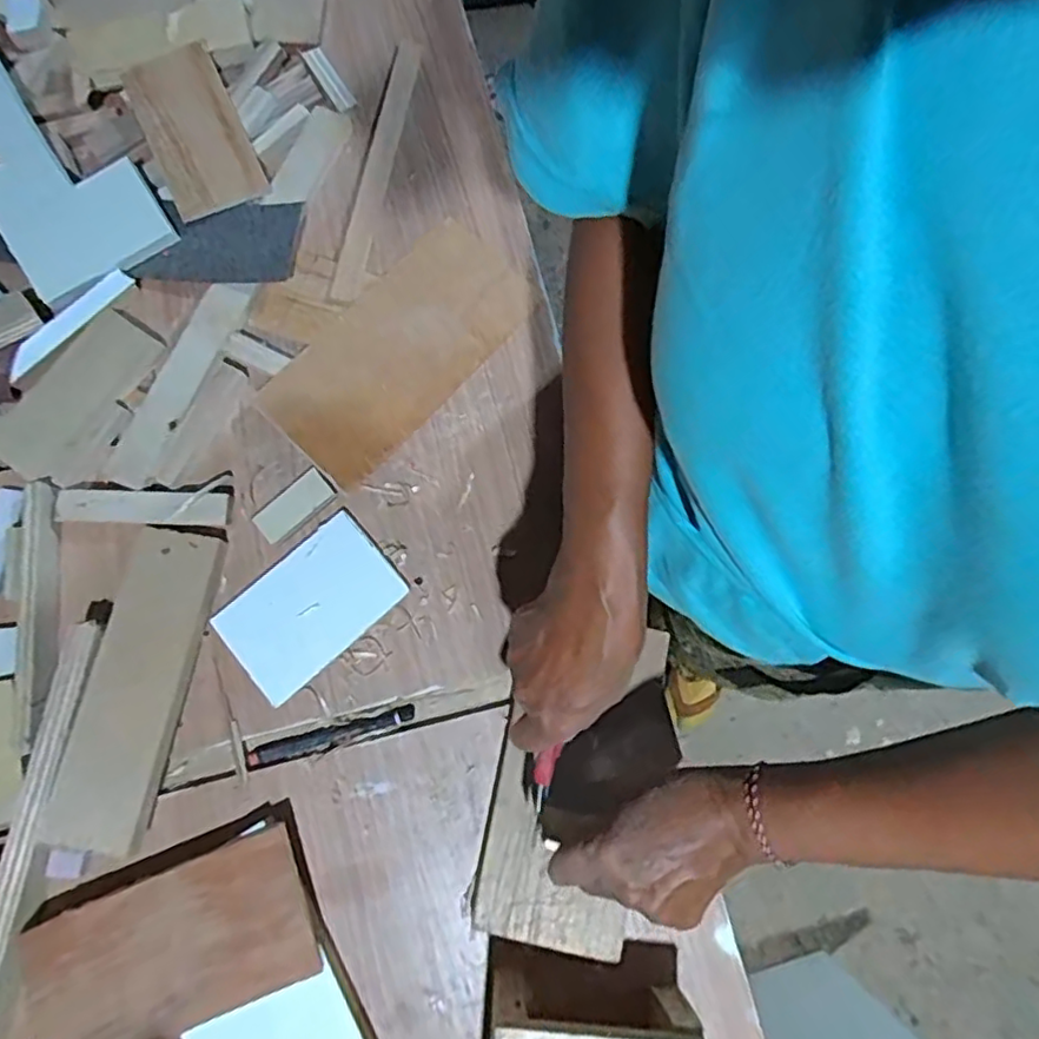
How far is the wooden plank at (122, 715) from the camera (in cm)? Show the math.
Endpoints: (189, 531), (85, 855)
True size ≈ 22.8 cm
Apparent size = √((189 − 85)² + (855 − 531)²) = 340 px
Focal length ≈ 680 px
Depth = focal length × true size ÷ apparent size = 680 × 22.8 ÷ 340 = 45.6 cm
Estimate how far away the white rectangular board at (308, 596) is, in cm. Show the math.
Endpoints: (240, 667), (379, 549)
True size ≈ 13.1 cm
Apparent size = √((379 − 240)² + (667 − 549)²) = 182 px
Depth = focal length × true size ÷ apparent size = 680 × 13.1 ÷ 182 = 48.9 cm
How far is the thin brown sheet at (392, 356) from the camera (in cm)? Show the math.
Endpoints: (499, 250), (299, 449)
True size ≈ 22.1 cm
Apparent size = √((499 − 299)² + (449 − 250)²) = 282 px
Depth = focal length × true size ÷ apparent size = 680 × 22.1 ÷ 282 = 53.3 cm
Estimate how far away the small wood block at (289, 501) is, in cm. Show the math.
Endpoints: (261, 536), (327, 479)
True size ≈ 6.5 cm
Apparent size = √((327 − 261)² + (536 − 479)²) = 87 px
Depth = focal length × true size ÷ apparent size = 680 × 6.5 ÷ 87 = 50.8 cm
